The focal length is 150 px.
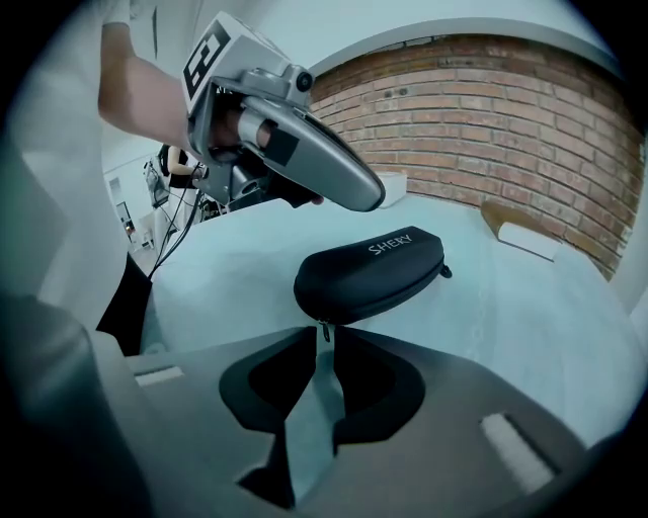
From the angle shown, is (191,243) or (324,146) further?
(191,243)

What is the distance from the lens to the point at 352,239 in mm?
265

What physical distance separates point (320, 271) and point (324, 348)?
0.208 ft

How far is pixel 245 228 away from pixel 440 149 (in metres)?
0.733

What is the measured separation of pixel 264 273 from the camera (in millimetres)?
199

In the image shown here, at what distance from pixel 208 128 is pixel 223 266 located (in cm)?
20.7

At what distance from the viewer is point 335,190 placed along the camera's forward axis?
8.9 cm

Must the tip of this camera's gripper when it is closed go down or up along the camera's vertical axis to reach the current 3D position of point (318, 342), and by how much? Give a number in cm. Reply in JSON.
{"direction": "down", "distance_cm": 2.4}

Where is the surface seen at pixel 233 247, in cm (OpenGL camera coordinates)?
(-18.1, 1.0, -27.8)

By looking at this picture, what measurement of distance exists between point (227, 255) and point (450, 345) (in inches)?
12.96

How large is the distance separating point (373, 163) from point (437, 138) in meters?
0.312

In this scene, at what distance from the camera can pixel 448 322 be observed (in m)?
0.113

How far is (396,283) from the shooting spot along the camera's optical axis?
0.107 meters

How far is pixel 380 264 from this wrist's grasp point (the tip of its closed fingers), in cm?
6.5

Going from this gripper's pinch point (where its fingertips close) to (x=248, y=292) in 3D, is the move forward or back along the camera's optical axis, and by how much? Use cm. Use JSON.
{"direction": "forward", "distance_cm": 6.3}

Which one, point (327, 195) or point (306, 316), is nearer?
point (327, 195)

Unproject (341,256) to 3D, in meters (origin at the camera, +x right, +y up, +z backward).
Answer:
(0.013, -0.003, -0.119)

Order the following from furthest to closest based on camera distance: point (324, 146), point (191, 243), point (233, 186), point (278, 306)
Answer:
1. point (191, 243)
2. point (278, 306)
3. point (233, 186)
4. point (324, 146)

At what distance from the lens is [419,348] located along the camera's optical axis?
6.5cm

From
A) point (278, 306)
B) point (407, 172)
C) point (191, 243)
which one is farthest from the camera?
point (407, 172)

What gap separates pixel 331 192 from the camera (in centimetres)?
9.0

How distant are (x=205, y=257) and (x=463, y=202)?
0.823m

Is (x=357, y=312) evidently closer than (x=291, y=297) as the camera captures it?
Yes

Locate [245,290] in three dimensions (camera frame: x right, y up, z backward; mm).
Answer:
(-97, -47, -172)

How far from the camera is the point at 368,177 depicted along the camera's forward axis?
8.3 cm

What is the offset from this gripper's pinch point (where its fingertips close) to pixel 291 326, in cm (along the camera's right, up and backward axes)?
(-2.4, -1.4, -2.3)

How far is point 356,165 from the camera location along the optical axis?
0.081 m
